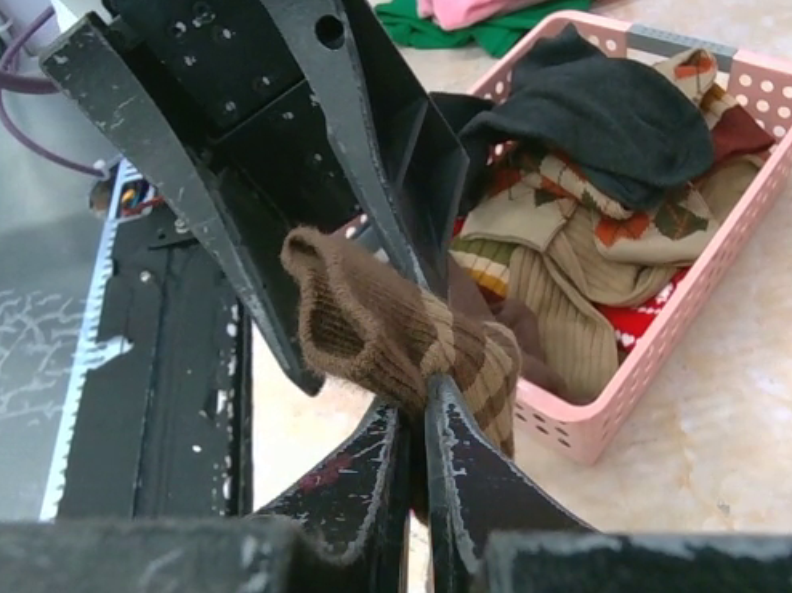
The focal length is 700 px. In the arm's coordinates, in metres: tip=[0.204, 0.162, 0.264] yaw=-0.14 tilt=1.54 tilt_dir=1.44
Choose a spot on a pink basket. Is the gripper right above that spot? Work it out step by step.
Pink basket: at (778, 87)
Going straight down, the gripper lands at: (422, 392)
Offset right in the image ≈ 0.200 m
Offset up in the image ≈ 0.312 m
Image right, in the arm's axes = (cos(yaw), sin(yaw)) = (cos(-0.14), sin(-0.14)) = (0.990, -0.140)
Image up, in the arm's axes = (-sin(yaw), cos(yaw)) = (0.140, 0.990)
Move = offset right · image right + offset up · image up = 0.200 · (0.990, -0.140) + 0.312 · (0.140, 0.990) = (0.242, 0.281) m
New position = tip + move = (0.204, 0.162) + (0.242, 0.281) = (0.446, 0.443) m
Distance to move = √(0.242² + 0.281²) = 0.371 m
Lined up (within 0.02 m)? 0.371 ≥ 0.02, so no
